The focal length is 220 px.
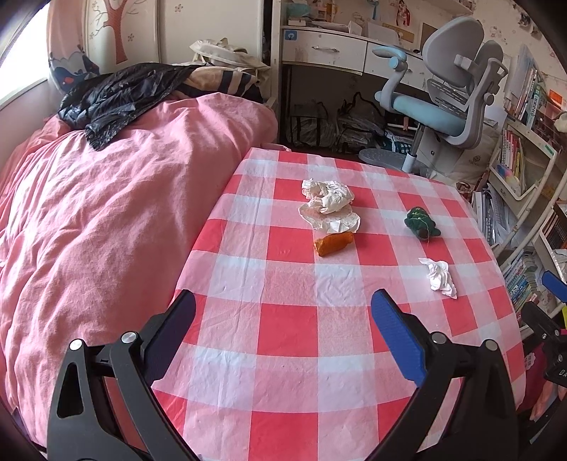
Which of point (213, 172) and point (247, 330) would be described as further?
point (213, 172)

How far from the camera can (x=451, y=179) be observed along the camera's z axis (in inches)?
30.80

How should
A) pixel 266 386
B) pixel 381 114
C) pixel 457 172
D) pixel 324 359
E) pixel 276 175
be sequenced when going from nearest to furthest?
pixel 266 386
pixel 324 359
pixel 276 175
pixel 457 172
pixel 381 114

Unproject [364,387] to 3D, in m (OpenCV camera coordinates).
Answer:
(0.076, 0.145, 0.154)

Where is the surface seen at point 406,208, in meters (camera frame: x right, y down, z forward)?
(0.217, -0.039, 0.337)

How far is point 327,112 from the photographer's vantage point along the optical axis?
132.9cm

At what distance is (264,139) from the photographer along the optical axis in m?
0.524

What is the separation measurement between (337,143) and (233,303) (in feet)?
4.508

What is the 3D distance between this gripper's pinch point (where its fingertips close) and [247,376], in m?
0.102

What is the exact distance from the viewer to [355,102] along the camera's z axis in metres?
1.293

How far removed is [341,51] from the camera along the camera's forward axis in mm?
767

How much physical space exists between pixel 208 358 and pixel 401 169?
1.048 meters

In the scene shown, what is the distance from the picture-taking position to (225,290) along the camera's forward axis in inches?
8.60

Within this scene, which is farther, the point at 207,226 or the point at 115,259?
the point at 207,226

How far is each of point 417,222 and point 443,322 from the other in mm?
149

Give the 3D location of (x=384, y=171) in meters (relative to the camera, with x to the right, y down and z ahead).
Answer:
(0.214, -0.123, 0.410)

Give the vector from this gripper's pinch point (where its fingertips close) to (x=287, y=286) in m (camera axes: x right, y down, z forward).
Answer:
(0.006, 0.025, 0.098)

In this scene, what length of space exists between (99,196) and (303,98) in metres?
1.556

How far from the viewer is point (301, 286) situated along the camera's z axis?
0.757 ft

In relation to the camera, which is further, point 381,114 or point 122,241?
point 381,114

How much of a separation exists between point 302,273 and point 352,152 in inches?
52.66

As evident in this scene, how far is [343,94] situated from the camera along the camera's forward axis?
4.359 feet

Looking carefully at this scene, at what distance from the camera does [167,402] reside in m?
0.129

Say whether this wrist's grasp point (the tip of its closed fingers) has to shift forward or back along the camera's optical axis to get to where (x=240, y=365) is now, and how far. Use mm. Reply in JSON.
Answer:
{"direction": "forward", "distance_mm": 36}

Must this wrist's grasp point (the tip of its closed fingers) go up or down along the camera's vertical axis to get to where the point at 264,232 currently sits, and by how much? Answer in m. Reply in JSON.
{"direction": "up", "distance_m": 0.033}

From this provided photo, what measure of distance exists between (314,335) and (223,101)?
0.562 meters

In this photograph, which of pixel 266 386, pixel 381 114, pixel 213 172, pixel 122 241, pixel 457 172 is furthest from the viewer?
pixel 381 114
